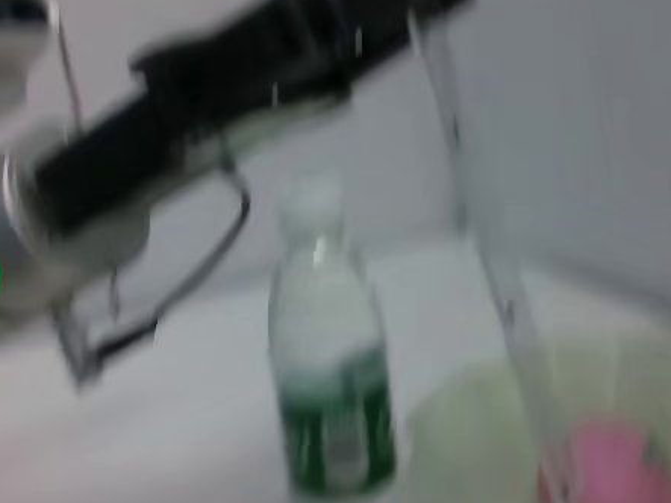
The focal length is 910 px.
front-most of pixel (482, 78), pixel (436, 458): Pixel (436, 458).
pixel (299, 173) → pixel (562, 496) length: 536mm.
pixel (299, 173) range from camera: 899mm.
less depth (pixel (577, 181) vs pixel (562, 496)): Pixel (562, 496).
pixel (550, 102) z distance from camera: 779mm.
